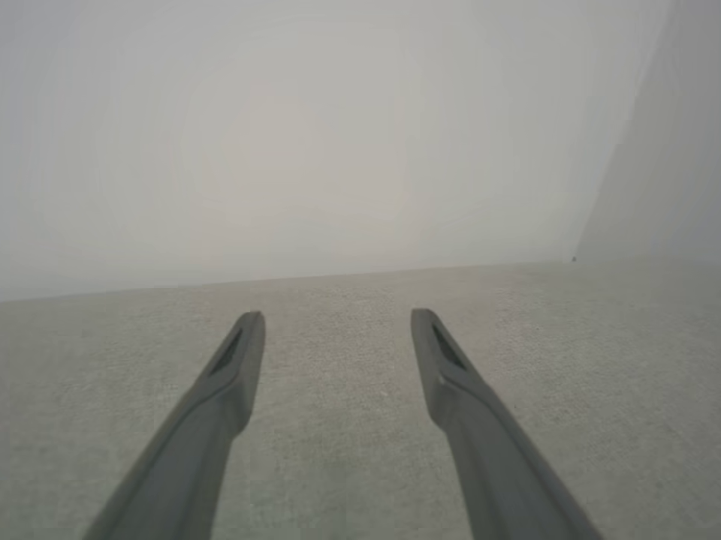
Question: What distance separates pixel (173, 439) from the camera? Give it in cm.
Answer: 6.3 centimetres, roughly.

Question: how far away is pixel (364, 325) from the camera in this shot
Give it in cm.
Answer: It's 29.5 centimetres away.

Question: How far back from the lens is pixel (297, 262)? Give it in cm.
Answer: The camera is 53.5 centimetres from pixel (297, 262).

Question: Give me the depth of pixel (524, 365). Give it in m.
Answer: Roughly 0.264 metres from the viewpoint.

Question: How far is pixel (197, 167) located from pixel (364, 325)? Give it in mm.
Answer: About 297 millimetres.

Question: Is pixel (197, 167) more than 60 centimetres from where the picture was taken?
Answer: No

